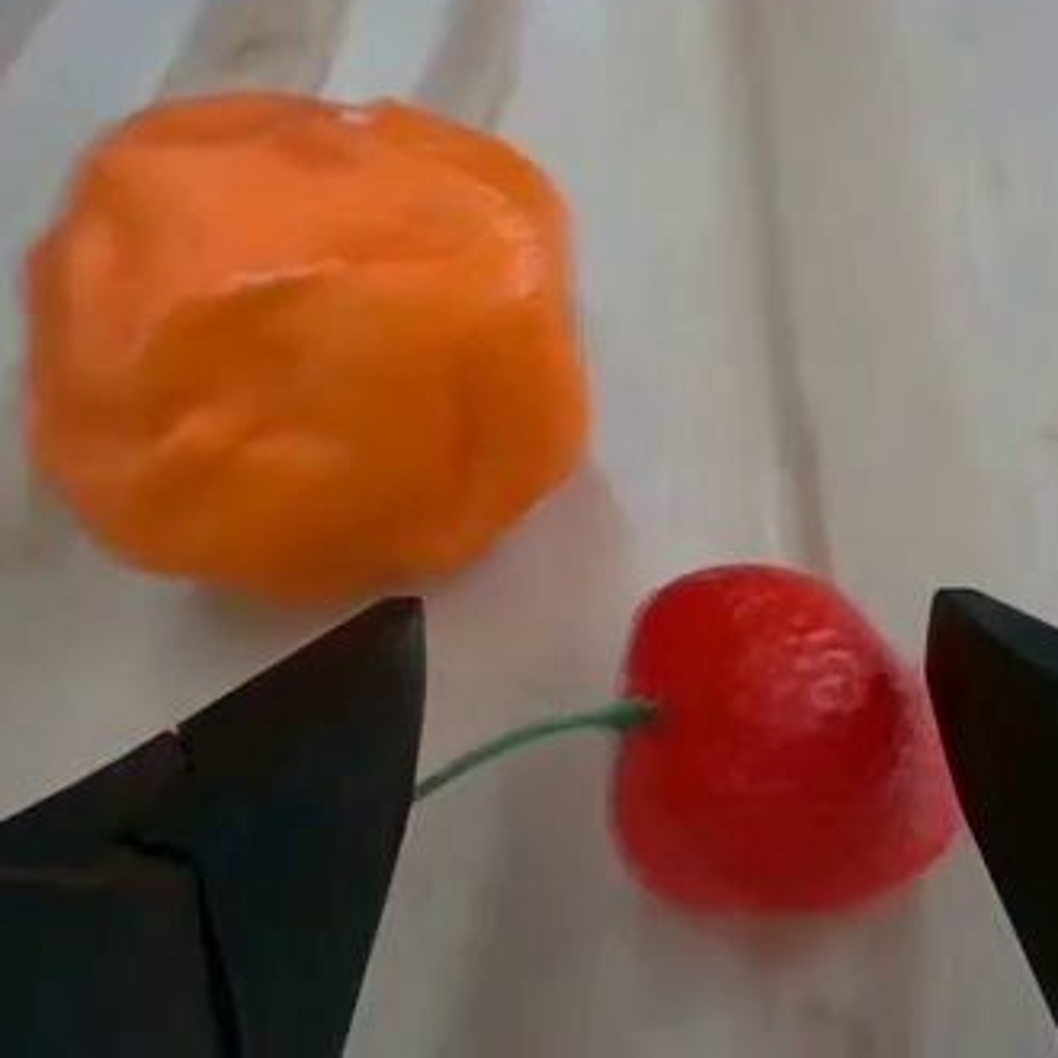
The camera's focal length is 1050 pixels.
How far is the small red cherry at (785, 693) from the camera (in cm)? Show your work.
Actual size: about 3.9 cm
Opposite edges: (785, 569), (785, 918)
Size in the image = 918 - 569 = 349 px
Depth = focal length * actual size / size in the image = 1050 * 3.9 / 349 = 11.7 cm
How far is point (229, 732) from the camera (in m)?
0.074
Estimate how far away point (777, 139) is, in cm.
21.3
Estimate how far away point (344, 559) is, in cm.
12.8
